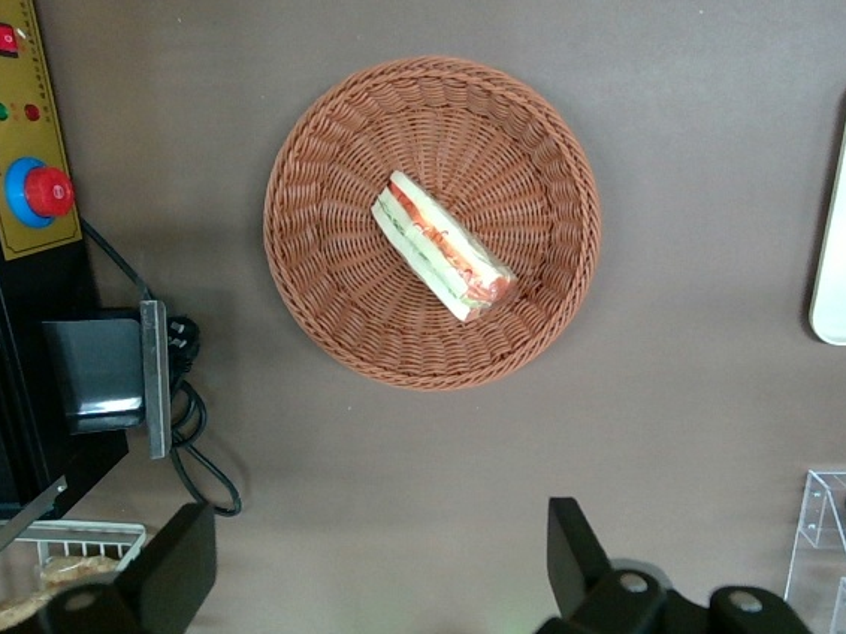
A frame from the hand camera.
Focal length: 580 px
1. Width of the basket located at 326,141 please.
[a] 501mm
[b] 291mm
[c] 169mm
[b] 291mm
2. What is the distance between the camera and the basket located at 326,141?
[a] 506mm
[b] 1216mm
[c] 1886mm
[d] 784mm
[a] 506mm
